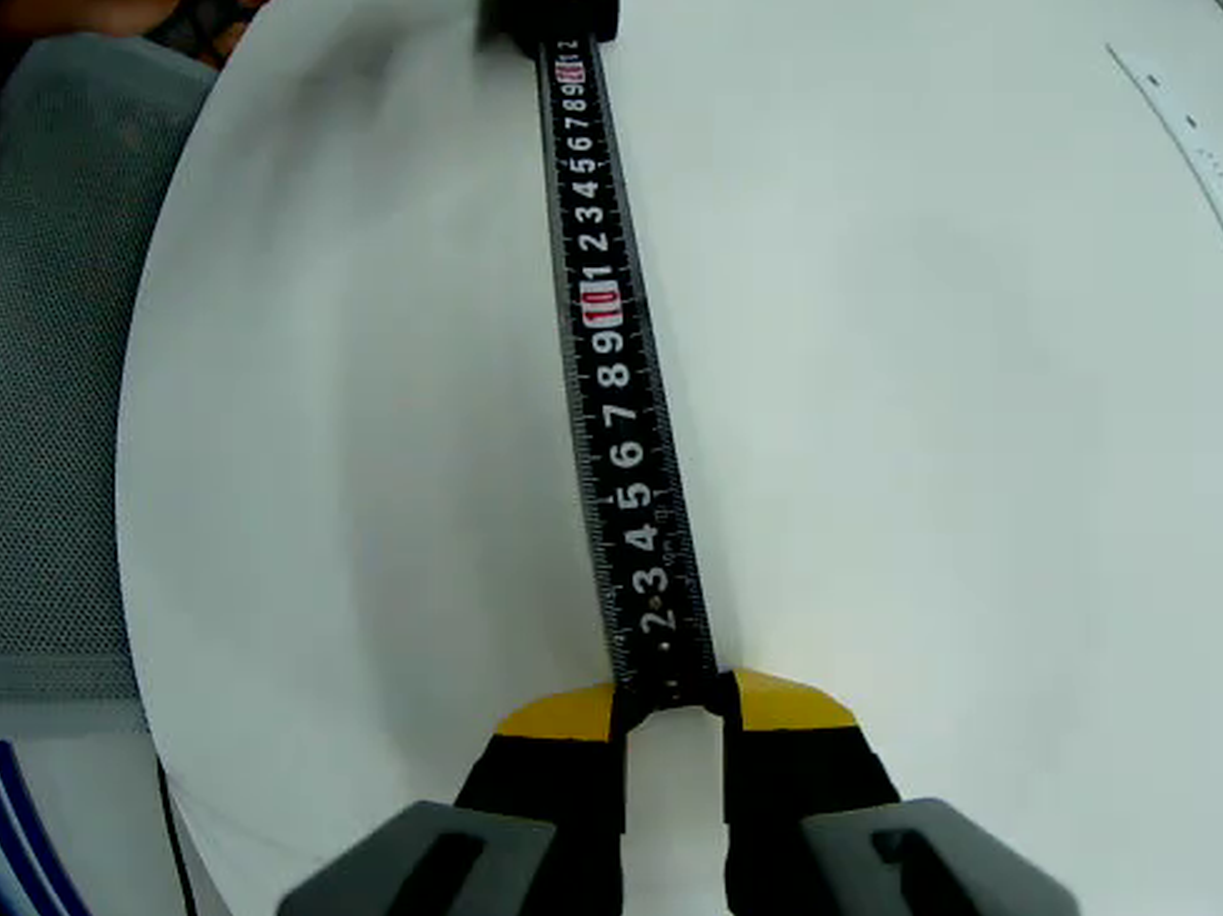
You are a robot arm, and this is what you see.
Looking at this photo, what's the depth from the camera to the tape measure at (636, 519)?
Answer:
0.115 meters
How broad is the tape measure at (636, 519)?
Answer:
0.022 meters
